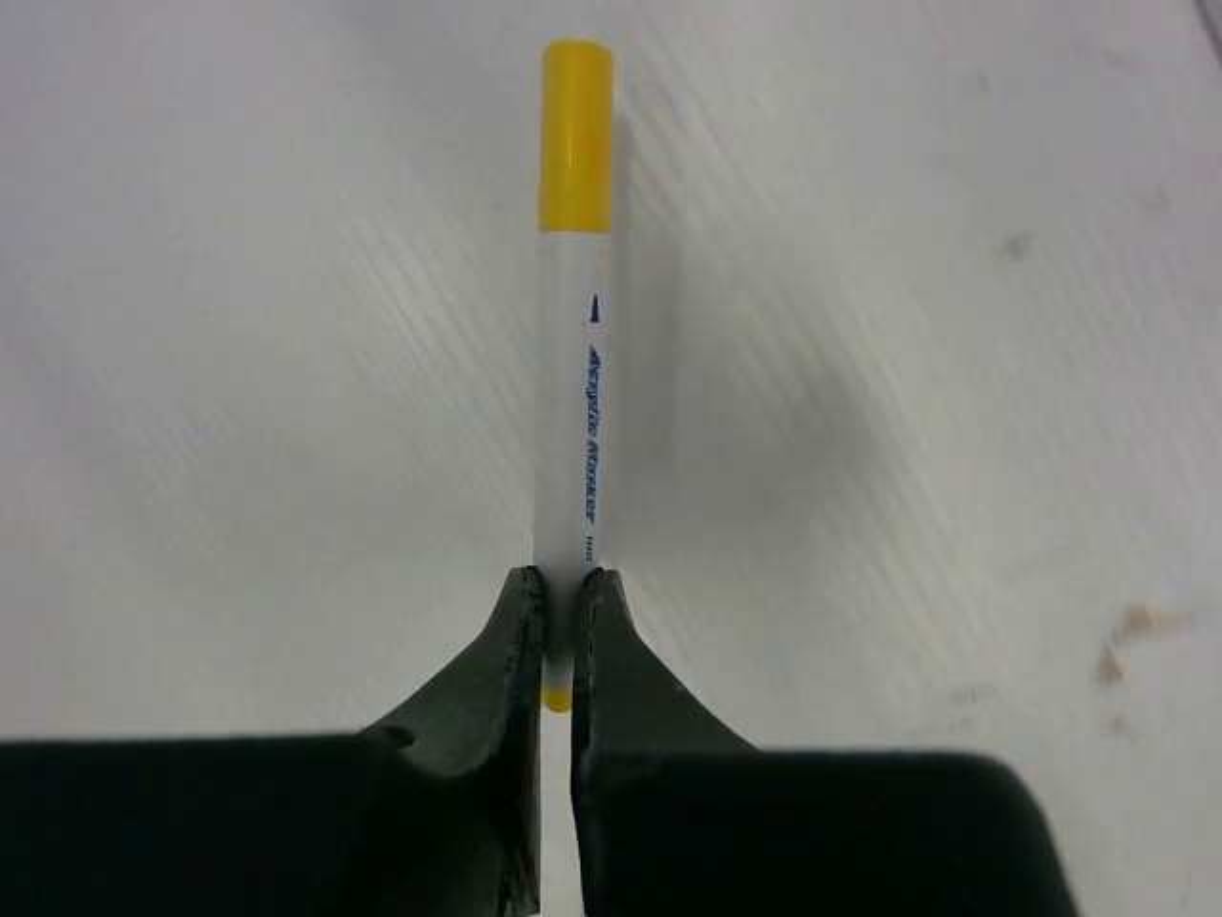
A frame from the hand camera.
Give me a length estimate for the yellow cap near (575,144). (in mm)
Roughly 30 mm

